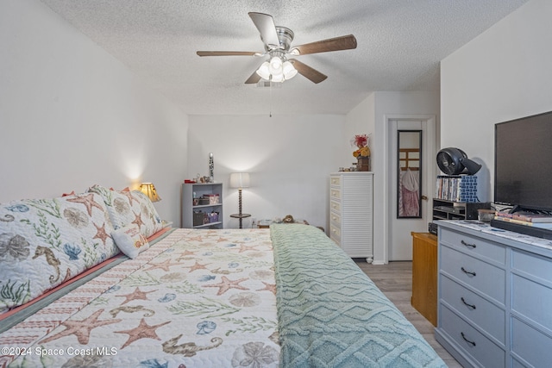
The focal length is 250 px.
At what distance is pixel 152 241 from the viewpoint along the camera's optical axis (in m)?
1.91

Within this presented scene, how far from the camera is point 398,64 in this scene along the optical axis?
2586 mm

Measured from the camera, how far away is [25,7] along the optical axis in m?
1.52

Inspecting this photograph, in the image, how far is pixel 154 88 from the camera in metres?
3.20

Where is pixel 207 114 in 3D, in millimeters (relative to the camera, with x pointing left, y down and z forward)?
(1249, -1273, 4516)

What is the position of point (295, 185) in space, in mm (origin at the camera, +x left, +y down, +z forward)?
(-364, 32, 4645)

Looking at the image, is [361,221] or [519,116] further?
[361,221]

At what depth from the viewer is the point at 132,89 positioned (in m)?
2.71

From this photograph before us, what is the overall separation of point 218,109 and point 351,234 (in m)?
2.96

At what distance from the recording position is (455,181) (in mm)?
1998

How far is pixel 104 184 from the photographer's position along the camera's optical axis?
2240 millimetres

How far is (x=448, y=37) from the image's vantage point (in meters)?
2.08

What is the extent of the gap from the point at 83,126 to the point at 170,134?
69.8 inches

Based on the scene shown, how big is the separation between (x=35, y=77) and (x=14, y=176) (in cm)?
64

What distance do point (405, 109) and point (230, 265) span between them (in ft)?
10.9

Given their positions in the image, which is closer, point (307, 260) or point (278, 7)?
point (307, 260)

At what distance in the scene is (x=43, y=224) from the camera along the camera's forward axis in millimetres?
1116

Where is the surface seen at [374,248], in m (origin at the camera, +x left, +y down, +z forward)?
(-1.42, 0.93, 3.57)

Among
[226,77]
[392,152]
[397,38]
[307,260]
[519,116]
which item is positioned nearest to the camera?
[307,260]

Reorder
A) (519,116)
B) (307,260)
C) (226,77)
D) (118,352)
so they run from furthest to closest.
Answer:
(226,77)
(519,116)
(307,260)
(118,352)

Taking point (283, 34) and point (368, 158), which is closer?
point (283, 34)

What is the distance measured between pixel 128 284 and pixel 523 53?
9.09 ft

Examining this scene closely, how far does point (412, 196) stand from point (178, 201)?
12.0 ft
